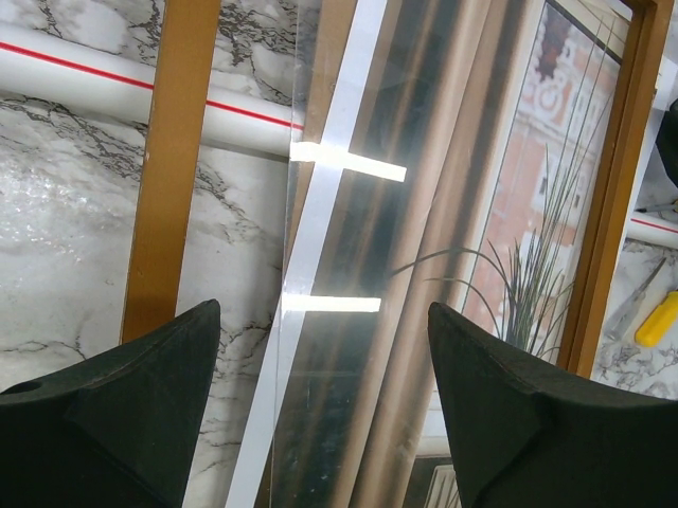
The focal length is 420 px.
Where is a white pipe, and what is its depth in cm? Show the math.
Pixel: (646, 228)
Opposite edges: (651, 242), (657, 218)
Span in the image = sqrt((657 - 651)**2 + (242 - 218)**2) = 25 px
Physical span ~ 2.4 cm
Distance from the camera = focal length * physical span / span in the image = 420 * 2.4 / 25 = 40.3 cm
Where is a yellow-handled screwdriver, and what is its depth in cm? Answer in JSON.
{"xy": [658, 323], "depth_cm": 43.0}
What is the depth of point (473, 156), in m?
0.265
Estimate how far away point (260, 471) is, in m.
0.228
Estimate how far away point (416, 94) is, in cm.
23.9
